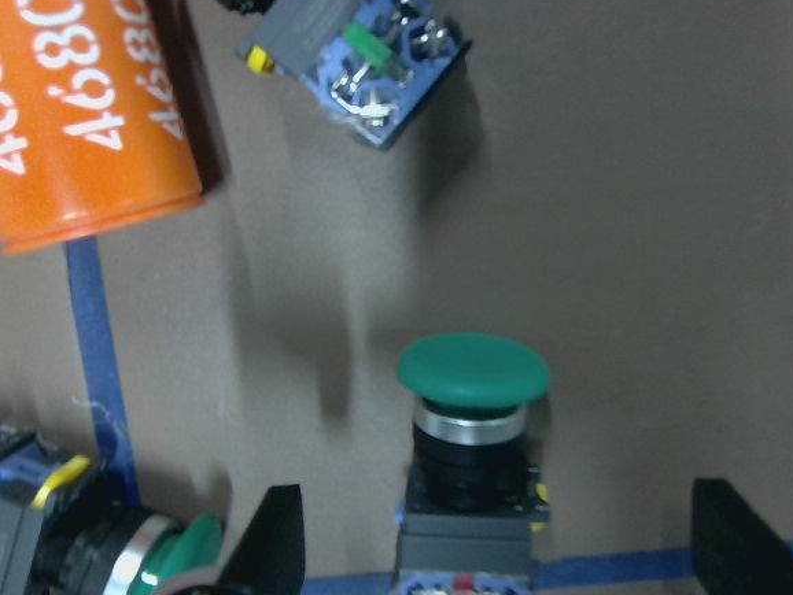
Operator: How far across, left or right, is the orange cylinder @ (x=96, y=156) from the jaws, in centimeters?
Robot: left by 8.3
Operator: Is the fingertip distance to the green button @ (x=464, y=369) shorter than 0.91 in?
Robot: No.
